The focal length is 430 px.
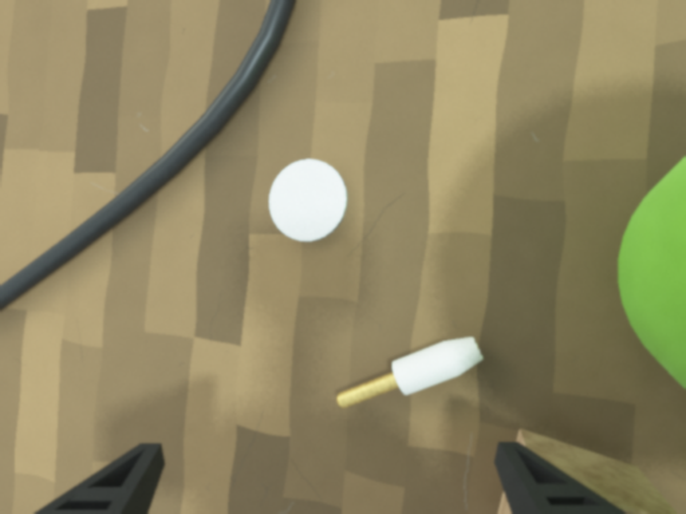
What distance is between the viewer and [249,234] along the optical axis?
12.9cm

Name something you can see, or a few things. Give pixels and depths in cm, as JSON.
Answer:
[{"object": "coin", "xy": [308, 200], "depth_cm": 12.2}, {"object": "plug", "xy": [418, 371], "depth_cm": 10.6}]

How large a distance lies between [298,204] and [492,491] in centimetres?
9.1

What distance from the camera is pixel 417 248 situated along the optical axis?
0.379ft

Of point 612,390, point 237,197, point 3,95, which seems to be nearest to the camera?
point 612,390

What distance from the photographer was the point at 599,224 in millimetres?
104

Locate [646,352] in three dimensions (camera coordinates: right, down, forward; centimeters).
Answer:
(7.1, 2.2, 10.0)

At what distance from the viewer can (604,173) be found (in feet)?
0.34

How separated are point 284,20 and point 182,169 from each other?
0.177 ft

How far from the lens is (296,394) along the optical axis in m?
0.12

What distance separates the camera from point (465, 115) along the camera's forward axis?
0.11 m

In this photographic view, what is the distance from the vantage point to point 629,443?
3.97 inches

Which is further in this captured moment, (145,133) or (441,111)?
(145,133)

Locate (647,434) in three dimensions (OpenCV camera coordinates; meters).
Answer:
(0.071, 0.041, 0.100)

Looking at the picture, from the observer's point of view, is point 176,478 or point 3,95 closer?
point 176,478

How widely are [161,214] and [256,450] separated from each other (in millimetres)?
79

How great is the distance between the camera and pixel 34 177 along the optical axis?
0.504 feet

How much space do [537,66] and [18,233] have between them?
177mm
